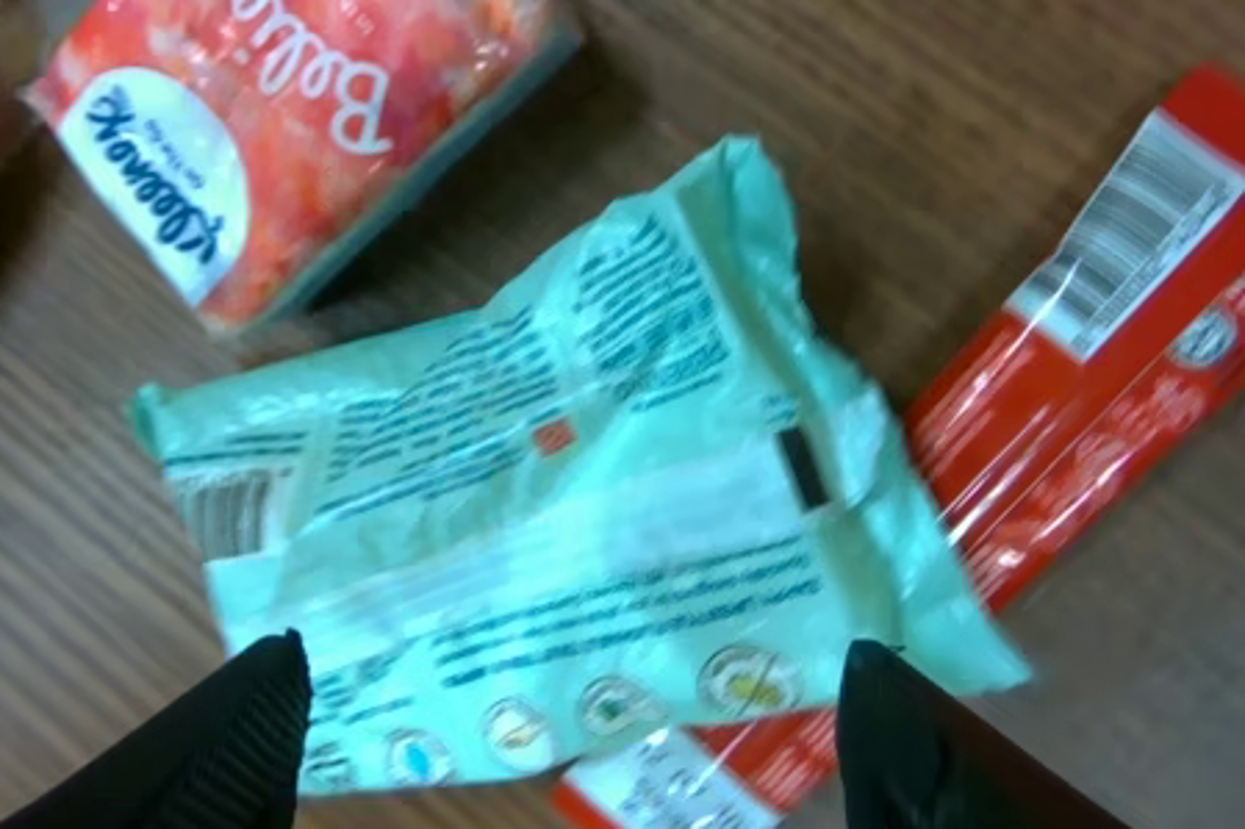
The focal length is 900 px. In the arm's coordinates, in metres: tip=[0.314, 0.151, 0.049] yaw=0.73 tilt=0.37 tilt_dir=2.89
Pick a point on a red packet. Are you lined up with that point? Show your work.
Red packet: at (1235, 228)
Spot straight below the gripper: (620, 574)
Gap right in the image ≈ 0.082 m
Gap up in the image ≈ 0.048 m
Image right, in the arm's axes = (cos(yaw), sin(yaw)) = (cos(0.73), sin(0.73)) = (0.745, 0.667)
Image up, in the arm's axes = (-sin(yaw), cos(yaw)) = (-0.667, 0.745)
Move = gap right · image right + gap up · image up = 0.082 · (0.745, 0.667) + 0.048 · (-0.667, 0.745) = (0.029, 0.090) m
Target = tip + move = (0.314, 0.151) + (0.029, 0.090) = (0.343, 0.241) m
Distance to move = √(0.029² + 0.090²) = 0.095 m
Lined up (within 0.02 m)? 0.095 ≥ 0.02, so no
